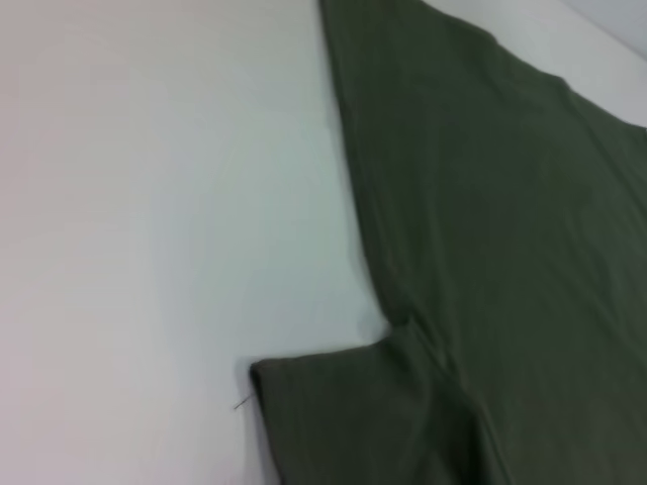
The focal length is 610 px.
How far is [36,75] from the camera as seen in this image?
0.28 meters

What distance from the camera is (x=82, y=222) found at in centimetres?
24.9

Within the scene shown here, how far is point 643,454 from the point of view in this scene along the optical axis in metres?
0.37

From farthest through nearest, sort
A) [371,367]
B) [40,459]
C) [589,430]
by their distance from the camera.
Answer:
1. [589,430]
2. [371,367]
3. [40,459]

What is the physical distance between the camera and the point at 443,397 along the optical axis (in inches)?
11.91

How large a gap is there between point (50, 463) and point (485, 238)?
30.8 cm

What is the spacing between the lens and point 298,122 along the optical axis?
0.38m

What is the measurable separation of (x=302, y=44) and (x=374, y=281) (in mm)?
199

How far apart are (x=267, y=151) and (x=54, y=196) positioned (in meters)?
0.13

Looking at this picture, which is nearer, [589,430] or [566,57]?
[589,430]

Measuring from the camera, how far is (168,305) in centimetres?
24.8

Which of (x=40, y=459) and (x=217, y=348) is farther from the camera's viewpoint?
(x=217, y=348)

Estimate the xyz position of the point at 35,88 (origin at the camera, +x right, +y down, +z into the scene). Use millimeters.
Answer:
(-125, -70, 277)

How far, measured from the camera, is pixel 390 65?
0.50 m

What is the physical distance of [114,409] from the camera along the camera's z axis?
0.694 feet

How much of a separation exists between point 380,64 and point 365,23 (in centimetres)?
5.3

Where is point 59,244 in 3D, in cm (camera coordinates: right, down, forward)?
(-9.8, -0.1, 23.7)

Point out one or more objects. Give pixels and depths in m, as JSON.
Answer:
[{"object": "shirt", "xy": [505, 202], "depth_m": 0.466}]
